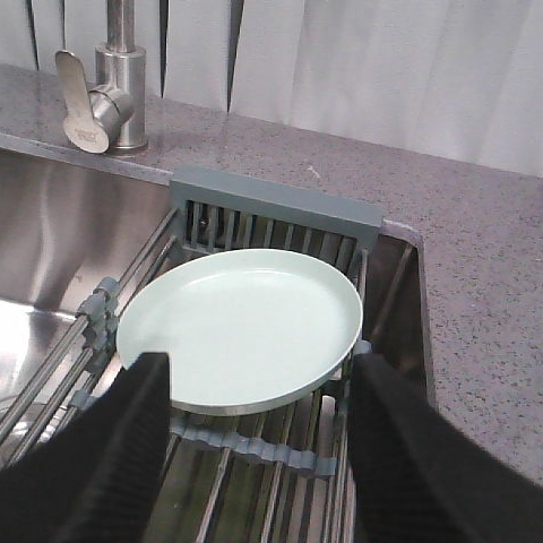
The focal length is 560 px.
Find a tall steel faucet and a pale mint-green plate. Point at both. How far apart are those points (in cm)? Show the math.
Tall steel faucet: at (112, 85), depth ~ 50.0 cm
Pale mint-green plate: at (243, 324), depth ~ 44.0 cm
Difference in the image plane ~ 23.8 cm
Depth difference = 50.0 - 44.0 = 6.0 cm
Distance = sqrt(difference in the image plane**2 + depth difference**2) = sqrt(23.8**2 + 6.0**2) = 24.5 cm
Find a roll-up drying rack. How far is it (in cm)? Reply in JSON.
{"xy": [265, 447], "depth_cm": 37.0}
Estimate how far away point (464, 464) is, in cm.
7.7
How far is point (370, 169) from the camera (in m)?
0.588
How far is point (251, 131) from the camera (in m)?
0.628
